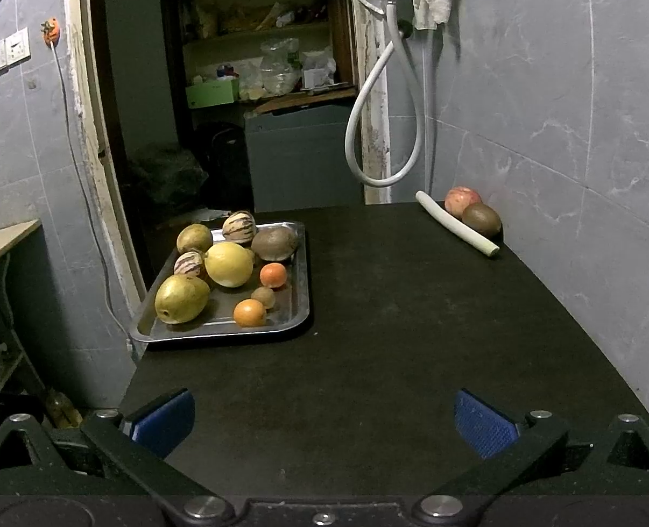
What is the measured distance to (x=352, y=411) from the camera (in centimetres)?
31.5

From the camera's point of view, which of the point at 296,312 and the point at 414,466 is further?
the point at 296,312

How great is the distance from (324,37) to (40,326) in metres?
1.870

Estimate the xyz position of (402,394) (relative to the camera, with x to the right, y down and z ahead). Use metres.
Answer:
(0.066, 0.110, 0.325)

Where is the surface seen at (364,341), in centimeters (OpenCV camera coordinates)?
(4.0, 7.7, 39.4)

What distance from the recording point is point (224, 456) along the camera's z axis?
0.279 m

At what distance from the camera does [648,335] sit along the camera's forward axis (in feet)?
0.890

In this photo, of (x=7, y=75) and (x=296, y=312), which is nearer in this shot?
(x=296, y=312)

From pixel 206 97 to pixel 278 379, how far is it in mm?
1897

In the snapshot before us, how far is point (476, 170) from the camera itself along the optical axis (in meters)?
0.662

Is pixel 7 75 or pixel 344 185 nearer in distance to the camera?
pixel 7 75

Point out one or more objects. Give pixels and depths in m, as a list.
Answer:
- red apple (460,200): 0.630 m
- metal tray (300,293): 0.458 m
- brown kiwi (481,219): 0.573 m
- black table (401,327): 0.410 m
- yellow-green pear (181,298): 0.419 m
- white leek stalk (456,229): 0.587 m

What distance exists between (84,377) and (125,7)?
1.797m

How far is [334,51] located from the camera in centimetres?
191.8

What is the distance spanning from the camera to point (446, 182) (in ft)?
2.703

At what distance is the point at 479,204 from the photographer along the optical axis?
58.8 centimetres

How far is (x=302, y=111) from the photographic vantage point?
1.255 metres

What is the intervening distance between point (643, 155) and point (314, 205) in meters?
1.186
